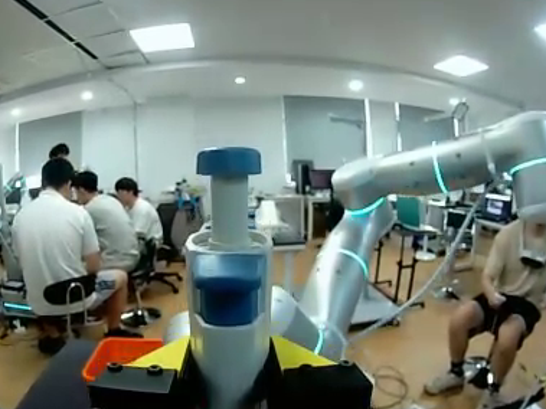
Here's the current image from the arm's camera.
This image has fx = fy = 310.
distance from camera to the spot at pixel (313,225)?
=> 5.24 m.
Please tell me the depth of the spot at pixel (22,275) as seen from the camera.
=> 2.04 m.
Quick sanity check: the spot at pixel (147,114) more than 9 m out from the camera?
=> No.
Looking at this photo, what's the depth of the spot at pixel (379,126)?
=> 5.74 m.
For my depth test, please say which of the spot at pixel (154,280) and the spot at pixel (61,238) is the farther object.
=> The spot at pixel (154,280).
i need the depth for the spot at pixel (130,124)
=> 4.87 m.
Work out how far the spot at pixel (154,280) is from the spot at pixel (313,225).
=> 3.03 m.
